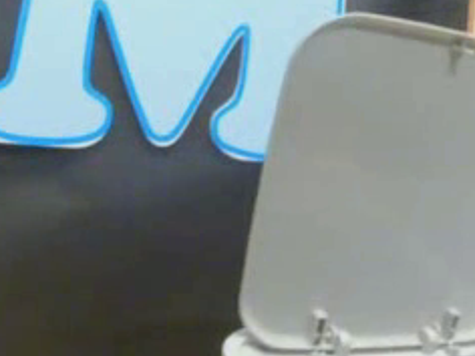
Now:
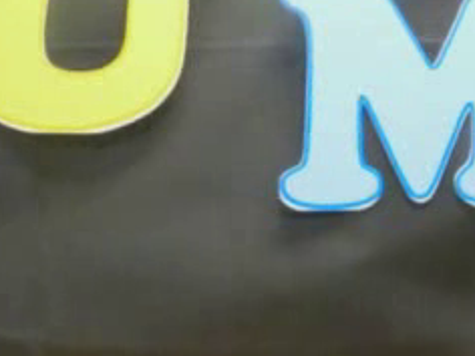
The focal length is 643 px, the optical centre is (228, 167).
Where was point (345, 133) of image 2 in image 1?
[69, 44]
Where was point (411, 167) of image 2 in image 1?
[153, 99]
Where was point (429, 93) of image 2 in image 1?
[192, 6]
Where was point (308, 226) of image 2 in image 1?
[10, 164]
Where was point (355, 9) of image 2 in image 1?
out of view
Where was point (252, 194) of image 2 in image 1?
out of view
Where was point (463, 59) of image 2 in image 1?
out of view
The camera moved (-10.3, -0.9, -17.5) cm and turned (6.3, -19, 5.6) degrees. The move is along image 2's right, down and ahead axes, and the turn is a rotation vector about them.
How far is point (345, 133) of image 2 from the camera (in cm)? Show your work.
Same point in image 1: (69, 44)
Lens distortion: too large to triangulate
Depth by eye ≈ 78.8 cm
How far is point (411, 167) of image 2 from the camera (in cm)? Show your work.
Same point in image 1: (153, 99)
Lens distortion: too large to triangulate
Depth by eye ≈ 78.9 cm
